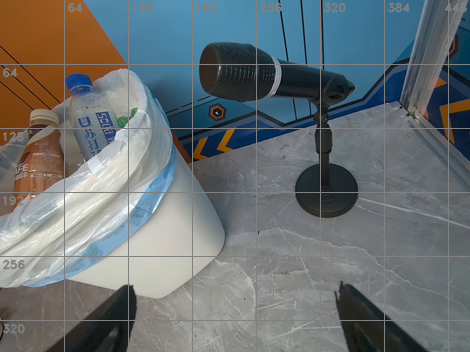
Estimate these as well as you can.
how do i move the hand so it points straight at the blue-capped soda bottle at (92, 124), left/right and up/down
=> 19.6 centimeters to the left, 2.1 centimeters up
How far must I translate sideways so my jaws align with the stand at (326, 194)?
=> 17.6 centimeters to the right
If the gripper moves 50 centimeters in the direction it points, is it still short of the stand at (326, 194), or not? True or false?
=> false
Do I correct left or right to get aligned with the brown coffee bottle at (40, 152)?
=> left
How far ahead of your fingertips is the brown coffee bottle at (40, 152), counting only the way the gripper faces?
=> 20.6 centimeters
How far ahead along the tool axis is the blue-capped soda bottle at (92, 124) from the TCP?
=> 22.7 centimeters
